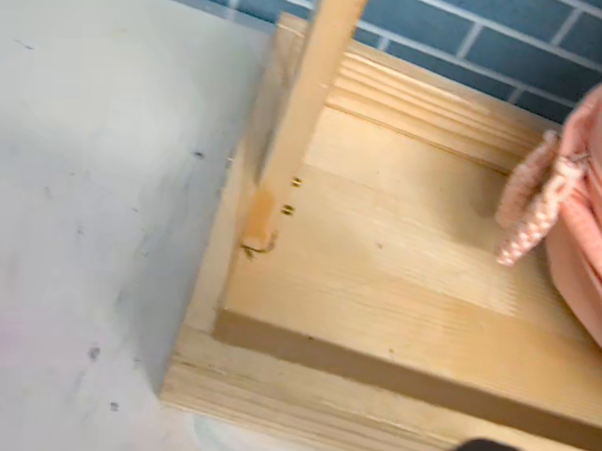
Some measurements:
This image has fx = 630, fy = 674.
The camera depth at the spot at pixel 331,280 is 36.2cm.
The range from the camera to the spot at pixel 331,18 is 24.3cm.
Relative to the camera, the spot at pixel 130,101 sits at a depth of 40.1cm.
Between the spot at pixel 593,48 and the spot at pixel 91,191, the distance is 38.7cm.
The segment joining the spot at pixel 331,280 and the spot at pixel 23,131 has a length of 19.0cm.
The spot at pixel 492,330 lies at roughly 37.3cm from the camera.
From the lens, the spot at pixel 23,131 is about 36.9cm away.
